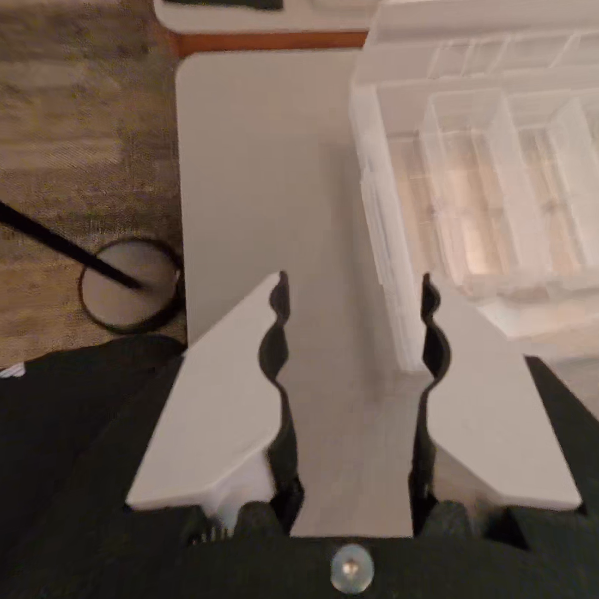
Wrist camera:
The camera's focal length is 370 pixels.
The range from the camera to pixel (16,200) is 1.06 metres.
The distance from the camera to pixel (282,10) minus the distance to pixel (559,326) comes out to 0.07 metres.
Seen from the camera, pixel (105,283) lies at a depth of 0.97 metres.
Pixel (424,375) appears at a camera distance of 0.25 metres.
Pixel (105,283) and pixel (16,200) sit about 0.33 metres from each other.
Along the camera's viewing axis, pixel (330,377) is 0.26 metres out.
Measured point to point, pixel (282,10) and pixel (424,375) are 0.32 metres apart.
The distance from the camera to pixel (406,93) is 0.25 metres.
